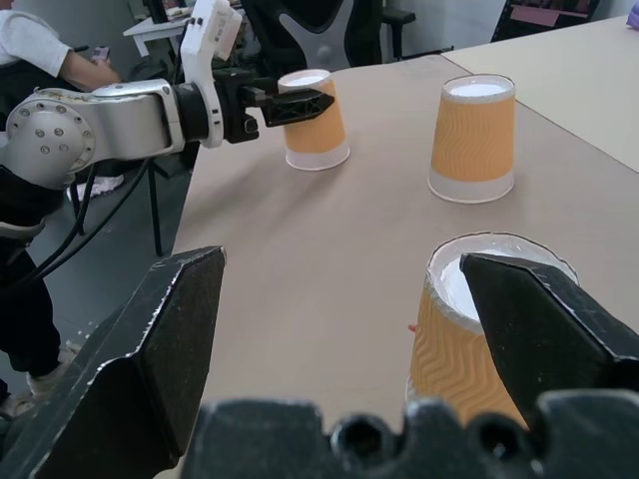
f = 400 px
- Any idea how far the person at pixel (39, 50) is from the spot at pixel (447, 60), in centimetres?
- approximately 126.6 centimetres
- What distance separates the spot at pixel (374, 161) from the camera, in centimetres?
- approximately 41.9 centimetres
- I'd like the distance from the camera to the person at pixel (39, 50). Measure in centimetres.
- approximately 124.1 centimetres
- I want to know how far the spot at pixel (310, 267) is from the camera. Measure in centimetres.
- approximately 29.7 centimetres
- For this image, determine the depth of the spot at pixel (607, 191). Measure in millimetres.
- approximately 316 millimetres
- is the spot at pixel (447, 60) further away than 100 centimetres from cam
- no
